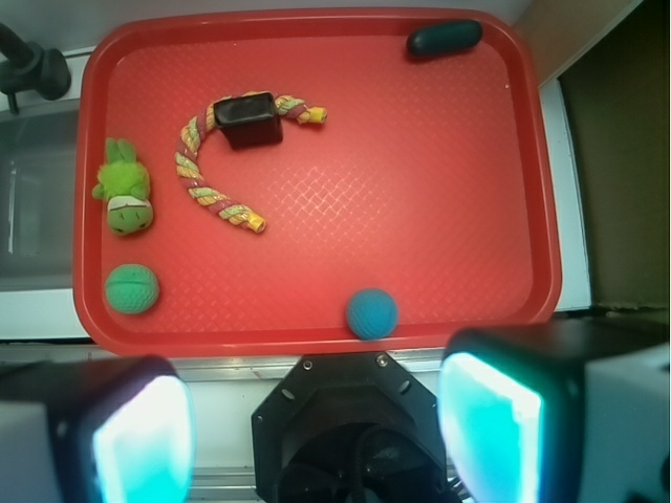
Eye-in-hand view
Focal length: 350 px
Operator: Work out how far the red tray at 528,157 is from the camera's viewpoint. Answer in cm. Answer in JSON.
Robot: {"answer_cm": 29.8}
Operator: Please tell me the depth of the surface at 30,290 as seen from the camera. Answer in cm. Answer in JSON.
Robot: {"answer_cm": 29.2}
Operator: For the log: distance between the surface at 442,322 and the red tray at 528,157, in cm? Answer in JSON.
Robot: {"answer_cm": 16.6}
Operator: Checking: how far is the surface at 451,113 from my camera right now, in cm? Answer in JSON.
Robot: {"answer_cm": 30.7}
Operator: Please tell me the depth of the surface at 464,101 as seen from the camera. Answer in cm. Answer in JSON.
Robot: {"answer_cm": 30.8}
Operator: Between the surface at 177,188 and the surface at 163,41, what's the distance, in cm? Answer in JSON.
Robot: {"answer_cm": 14.4}
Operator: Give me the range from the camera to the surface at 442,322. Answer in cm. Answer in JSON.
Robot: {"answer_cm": 29.1}
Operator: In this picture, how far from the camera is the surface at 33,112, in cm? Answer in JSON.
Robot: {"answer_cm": 30.4}
